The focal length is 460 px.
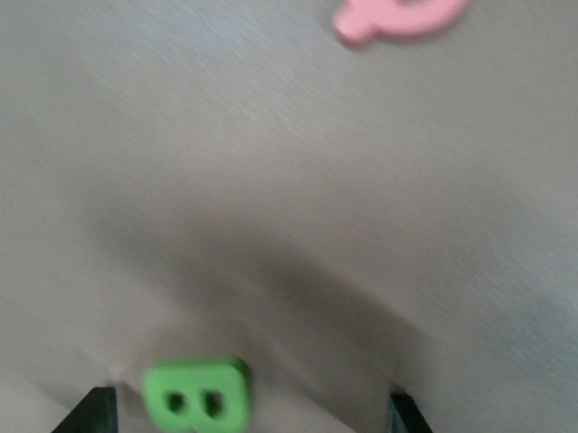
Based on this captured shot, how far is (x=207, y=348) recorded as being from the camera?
14.1 cm

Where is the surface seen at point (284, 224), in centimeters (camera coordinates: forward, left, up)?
(13.4, 0.1, -0.2)

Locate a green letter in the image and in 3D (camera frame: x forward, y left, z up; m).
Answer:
(197,397), at (0.135, 0.028, -0.055)

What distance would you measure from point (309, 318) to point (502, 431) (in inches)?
2.75

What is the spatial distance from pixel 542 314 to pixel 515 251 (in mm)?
21

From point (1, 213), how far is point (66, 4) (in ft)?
0.214

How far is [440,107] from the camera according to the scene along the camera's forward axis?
127 millimetres

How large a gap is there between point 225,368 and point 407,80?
0.097 meters

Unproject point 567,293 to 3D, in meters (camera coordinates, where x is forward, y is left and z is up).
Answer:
(0.132, -0.081, -0.022)

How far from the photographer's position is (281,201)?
13.3cm

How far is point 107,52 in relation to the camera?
131 mm

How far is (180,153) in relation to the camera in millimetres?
134

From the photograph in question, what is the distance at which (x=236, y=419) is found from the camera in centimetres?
13.6

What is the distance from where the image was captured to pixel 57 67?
0.434ft

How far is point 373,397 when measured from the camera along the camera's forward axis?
0.459 ft
